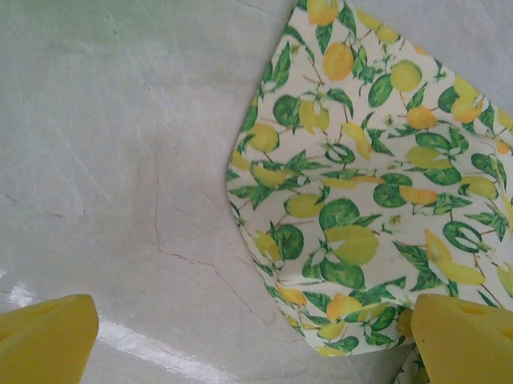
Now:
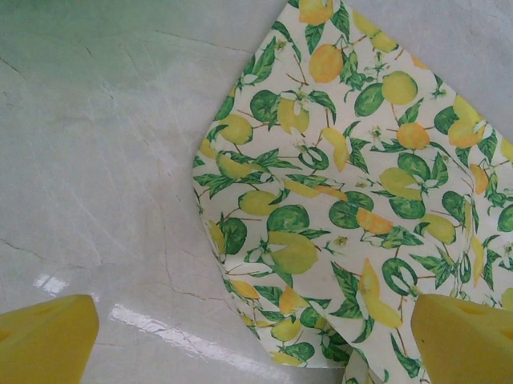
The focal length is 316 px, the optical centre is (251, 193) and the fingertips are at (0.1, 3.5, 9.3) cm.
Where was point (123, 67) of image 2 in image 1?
[130, 2]
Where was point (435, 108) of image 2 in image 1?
[438, 90]
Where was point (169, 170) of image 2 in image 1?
[169, 120]
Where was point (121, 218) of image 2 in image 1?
[111, 166]
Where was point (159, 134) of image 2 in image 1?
[163, 80]
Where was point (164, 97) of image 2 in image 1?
[172, 41]
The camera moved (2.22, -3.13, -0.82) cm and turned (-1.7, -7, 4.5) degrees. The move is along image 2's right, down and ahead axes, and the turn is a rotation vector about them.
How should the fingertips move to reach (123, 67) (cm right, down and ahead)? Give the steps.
In image 1: (130, 2)
Lens distortion: small
Corrected for the turn = (130, 2) rotated by (1.7, 7, -4.5) degrees = (156, 6)
Disparity in y = 6 − 67 = -61 px
Pixels from centre = 6 − 193 = -187 px
Depth = (focal length × move down − pixels from centre × move ahead) / disparity = (316 × (-3.13) − (-187) × (-0.82)) / (-61) = (-989.08 − 153.34) / (-61) = -1142.42 / (-61) = 18.7 cm
Right of the camera = (x − centre x) × depth / focal length = (123 − 251) × 18.7 / 316 = -7.6 cm
Down from the camera = (y − centre y) × depth / focal length = (67 − 193) × 18.7 / 316 = -7.5 cm
From the fingertips = (right, down, depth) − fingertips = (-7.6, -7.5, 18.7) − (0.1, 3.5, 9.3) = (-7.7, -11.0, 9.4) cm
Between the fingers? no
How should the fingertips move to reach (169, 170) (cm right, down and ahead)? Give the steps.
In image 1: (169, 120)
Lens distortion: small
Corrected for the turn = (169, 120) rotated by (1.7, 7, -4.5) degrees = (203, 117)
Disparity in y = 117 − 170 = -53 px
Pixels from centre = 117 − 193 = -76 px
Depth = (focal length × move down − pixels from centre × move ahead) / disparity = (316 × (-3.13) − (-76) × (-0.82)) / (-53) = (-989.08 − 62.32) / (-53) = -1051.4 / (-53) = 19.8 cm
Right of the camera = (x − centre x) × depth / focal length = (169 − 251) × 19.8 / 316 = -5.1 cm
Down from the camera = (y − centre y) × depth / focal length = (170 − 193) × 19.8 / 316 = -1.4 cm
From the fingertips = (right, down, depth) − fingertips = (-5.1, -1.4, 19.8) − (0.1, 3.5, 9.3) = (-5.2, -4.9, 10.5) cm
Between the fingers? no
